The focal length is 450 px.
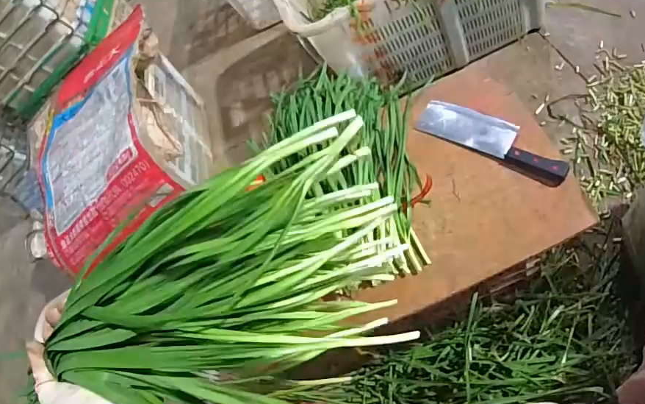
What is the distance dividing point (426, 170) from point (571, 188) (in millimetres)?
233

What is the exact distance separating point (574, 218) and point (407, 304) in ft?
0.894

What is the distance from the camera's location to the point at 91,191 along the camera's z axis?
3.174 feet

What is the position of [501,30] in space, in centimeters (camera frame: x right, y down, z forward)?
(47.1, -47.0, 108.6)

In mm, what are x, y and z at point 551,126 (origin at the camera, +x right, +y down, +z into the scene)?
(544, -195, 981)

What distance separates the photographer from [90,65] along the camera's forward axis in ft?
4.466

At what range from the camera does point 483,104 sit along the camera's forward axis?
736 mm

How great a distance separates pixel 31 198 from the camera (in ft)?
3.700

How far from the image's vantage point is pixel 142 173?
0.944 m

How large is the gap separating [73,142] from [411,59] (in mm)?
897

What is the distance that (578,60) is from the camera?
1022mm

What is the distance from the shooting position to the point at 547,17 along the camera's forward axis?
1.105m

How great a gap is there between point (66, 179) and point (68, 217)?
10.6 cm

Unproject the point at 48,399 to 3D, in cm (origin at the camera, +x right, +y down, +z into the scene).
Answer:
(-23.6, 15.9, 30.7)

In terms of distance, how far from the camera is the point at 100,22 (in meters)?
1.475

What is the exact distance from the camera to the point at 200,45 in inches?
70.21

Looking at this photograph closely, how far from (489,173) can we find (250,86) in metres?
1.090
